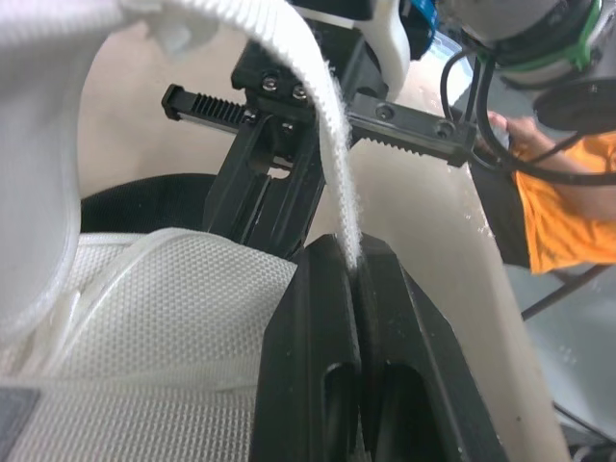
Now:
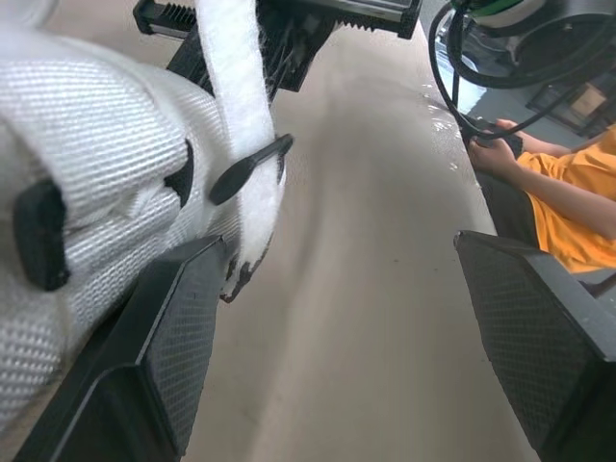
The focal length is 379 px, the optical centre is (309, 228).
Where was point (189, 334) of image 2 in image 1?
on the gripper
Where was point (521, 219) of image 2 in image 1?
[511, 219]
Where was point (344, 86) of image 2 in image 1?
hidden
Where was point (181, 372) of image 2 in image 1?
on the gripper
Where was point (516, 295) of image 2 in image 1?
on the gripper
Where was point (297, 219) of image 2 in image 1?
hidden
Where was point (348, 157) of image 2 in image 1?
[372, 226]
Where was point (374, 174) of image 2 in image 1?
[398, 243]
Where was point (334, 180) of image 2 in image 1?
hidden
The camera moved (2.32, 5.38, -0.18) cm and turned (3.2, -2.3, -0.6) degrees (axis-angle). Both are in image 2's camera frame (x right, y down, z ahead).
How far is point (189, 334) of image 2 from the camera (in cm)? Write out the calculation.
Same point in image 1: it moves with the camera, so can't triangulate
Estimated depth ≈ 7.1 cm
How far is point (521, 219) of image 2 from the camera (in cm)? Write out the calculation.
Same point in image 1: (511, 219)
Lens distortion: small
Without the rotation = (511, 219) rotated by (-3.2, 2.3, 0.6) degrees = (531, 242)
Shift in y = 242 − 219 = 23 px
Pixels from centre = 242 − 228 = 14 px
Depth = (focal length × move down − pixels from centre × move ahead) / shift = (379 × 5.38 − 14 × (-0.18)) / 23 = (2039.02 − (-2.52)) / 23 = 2041.54 / 23 = 88.8 cm
